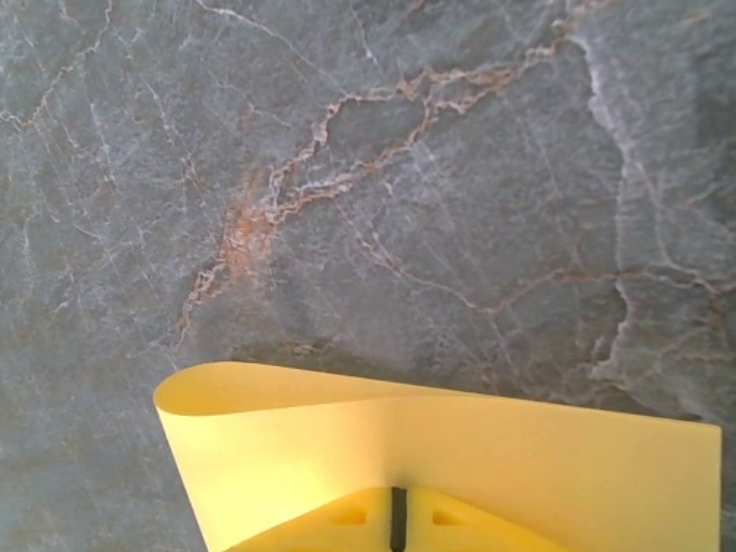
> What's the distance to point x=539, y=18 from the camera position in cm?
about 6.3 centimetres
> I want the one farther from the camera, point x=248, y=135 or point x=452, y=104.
point x=248, y=135
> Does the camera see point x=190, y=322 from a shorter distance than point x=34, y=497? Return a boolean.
true
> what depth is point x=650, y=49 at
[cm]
about 5.7 centimetres
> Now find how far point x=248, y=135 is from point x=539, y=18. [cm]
about 4.9 centimetres
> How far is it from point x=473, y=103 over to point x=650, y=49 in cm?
about 2.1 centimetres
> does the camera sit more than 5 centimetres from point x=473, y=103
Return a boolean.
true
